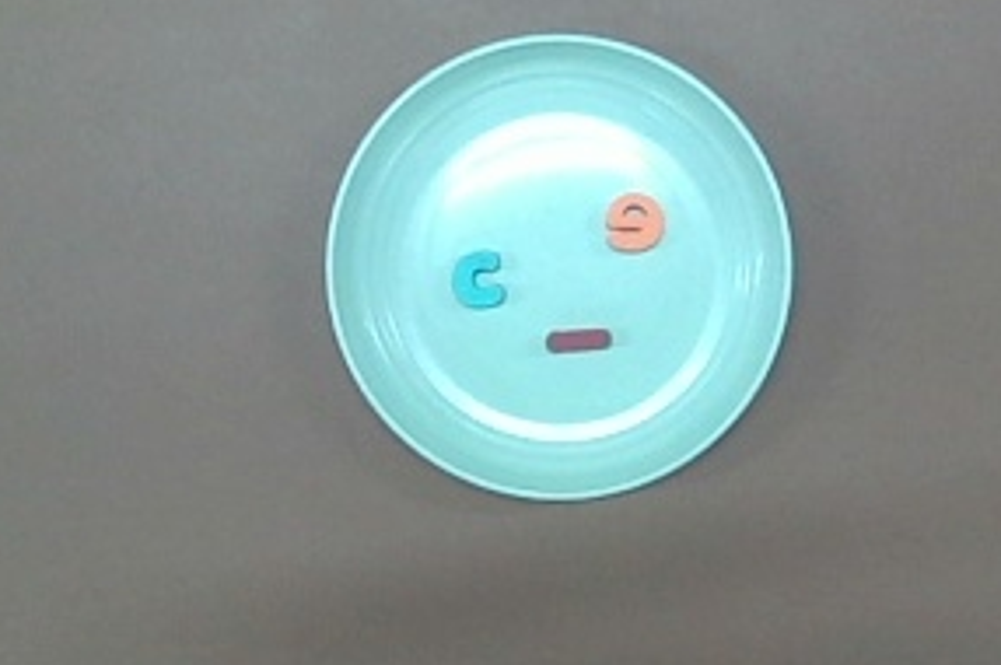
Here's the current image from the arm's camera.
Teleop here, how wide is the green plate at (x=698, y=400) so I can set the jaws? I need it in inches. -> about 7.8 inches
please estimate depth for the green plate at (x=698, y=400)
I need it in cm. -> about 59.3 centimetres
